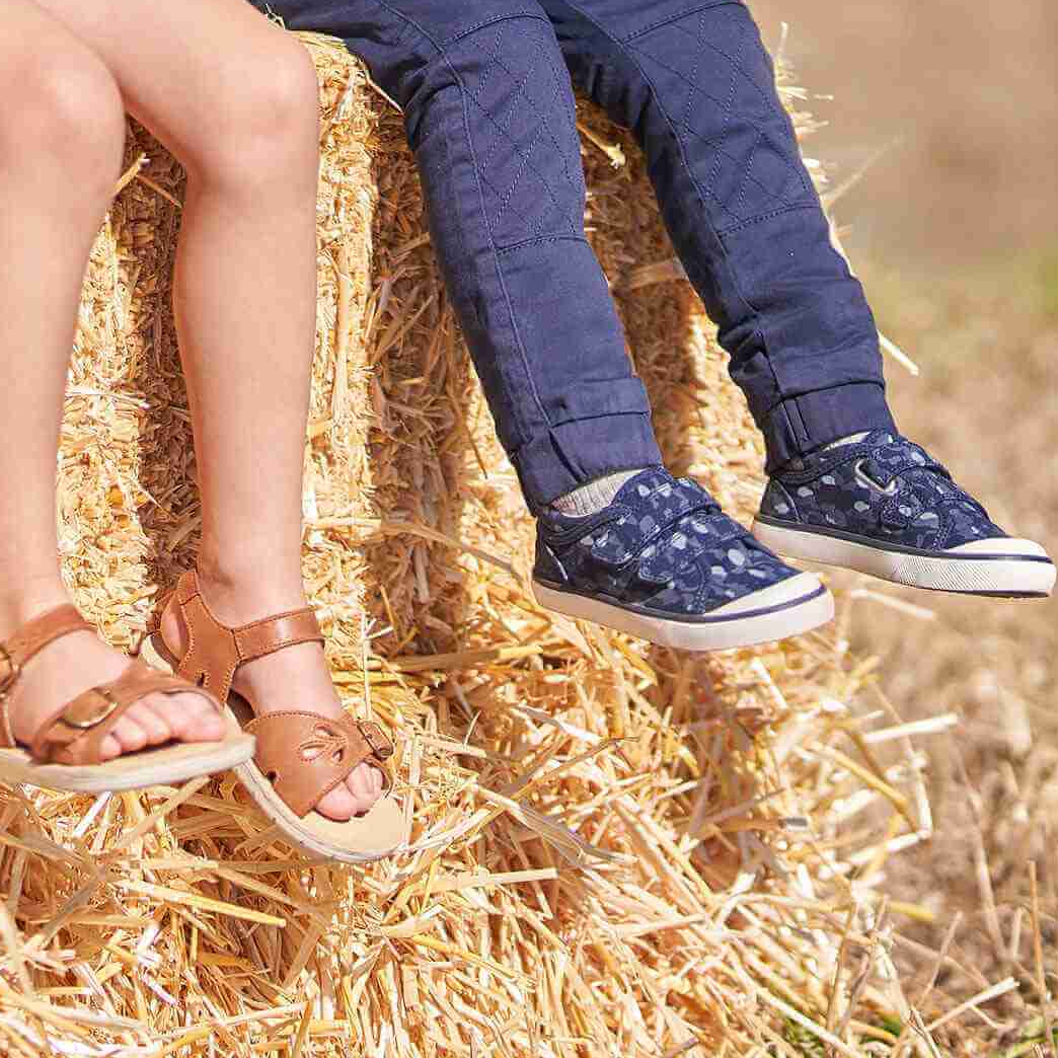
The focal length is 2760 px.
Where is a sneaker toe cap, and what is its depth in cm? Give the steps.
Pixel: (772, 596)
Endpoints: (707, 614), (823, 582)
Apparent size = √((823 - 707)² + (614 - 582)²) = 120 px
Real size ≈ 6.6 cm
Distance from the camera = focal length × real size / apparent size = 2760 × 6.6 / 120 = 151.8 cm
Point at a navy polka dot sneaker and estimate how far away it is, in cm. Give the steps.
Pixel: (673, 572)
Endpoints: (537, 539), (831, 608)
Apparent size = √((831 - 537)² + (608 - 539)²) = 302 px
Real size ≈ 16.8 cm
Distance from the camera = focal length × real size / apparent size = 2760 × 16.8 / 302 = 153.5 cm
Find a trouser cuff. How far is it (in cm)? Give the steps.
Pixel: (584, 454)
Endpoints: (517, 478), (655, 432)
Apparent size = √((655 - 517)² + (478 - 432)²) = 145 px
Real size ≈ 8.2 cm
Distance from the camera = focal length × real size / apparent size = 2760 × 8.2 / 145 = 156.1 cm
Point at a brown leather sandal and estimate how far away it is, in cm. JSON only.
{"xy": [69, 724], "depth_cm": 141.7}
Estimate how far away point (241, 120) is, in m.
1.49
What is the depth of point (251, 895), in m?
1.64
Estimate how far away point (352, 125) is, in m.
1.63
